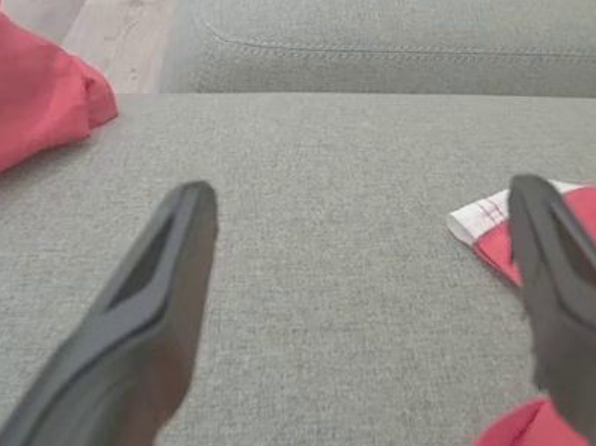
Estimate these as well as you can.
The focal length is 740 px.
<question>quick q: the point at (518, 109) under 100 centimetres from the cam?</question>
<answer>yep</answer>
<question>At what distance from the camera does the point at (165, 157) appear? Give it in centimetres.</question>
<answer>around 36.7 centimetres</answer>
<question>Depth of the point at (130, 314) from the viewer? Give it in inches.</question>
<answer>around 3.2 inches</answer>
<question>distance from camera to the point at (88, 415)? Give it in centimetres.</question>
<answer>around 7.1 centimetres</answer>
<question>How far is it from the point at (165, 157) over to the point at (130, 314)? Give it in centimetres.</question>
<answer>around 29.2 centimetres</answer>
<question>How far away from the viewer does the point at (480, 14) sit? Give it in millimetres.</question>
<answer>around 611 millimetres</answer>
